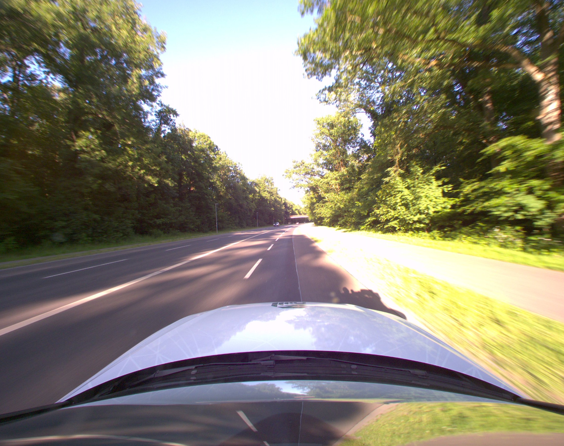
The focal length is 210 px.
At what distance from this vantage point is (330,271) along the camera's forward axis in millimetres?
6567

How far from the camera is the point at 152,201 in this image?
26.7 metres

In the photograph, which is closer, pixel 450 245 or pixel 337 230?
pixel 450 245

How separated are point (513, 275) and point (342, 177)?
31648mm

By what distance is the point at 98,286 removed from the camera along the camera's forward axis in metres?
5.20

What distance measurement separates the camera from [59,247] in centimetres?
1445

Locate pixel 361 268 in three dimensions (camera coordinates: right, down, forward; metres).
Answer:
(2.43, 1.50, 6.82)

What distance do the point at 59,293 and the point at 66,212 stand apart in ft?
49.7

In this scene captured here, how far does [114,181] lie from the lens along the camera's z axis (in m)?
18.6

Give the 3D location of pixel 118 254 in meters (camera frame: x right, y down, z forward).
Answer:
(-8.76, 1.68, 11.06)

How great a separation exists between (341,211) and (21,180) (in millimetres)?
32883

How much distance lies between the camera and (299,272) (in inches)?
260

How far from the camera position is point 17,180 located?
12052 millimetres

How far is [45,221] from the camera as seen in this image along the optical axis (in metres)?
14.4

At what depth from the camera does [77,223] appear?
15.6m

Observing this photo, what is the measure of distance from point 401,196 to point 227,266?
13064 mm

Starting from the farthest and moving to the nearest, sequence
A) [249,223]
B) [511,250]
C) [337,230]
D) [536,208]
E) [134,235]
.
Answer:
[249,223] > [337,230] > [134,235] > [511,250] > [536,208]

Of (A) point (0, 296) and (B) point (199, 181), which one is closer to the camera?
(A) point (0, 296)

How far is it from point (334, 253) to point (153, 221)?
78.3ft

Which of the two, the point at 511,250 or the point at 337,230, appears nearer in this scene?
the point at 511,250

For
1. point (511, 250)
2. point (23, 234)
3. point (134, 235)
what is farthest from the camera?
point (134, 235)

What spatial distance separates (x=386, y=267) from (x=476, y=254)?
4429 millimetres

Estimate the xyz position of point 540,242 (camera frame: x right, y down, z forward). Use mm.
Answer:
(9491, 748, 7872)
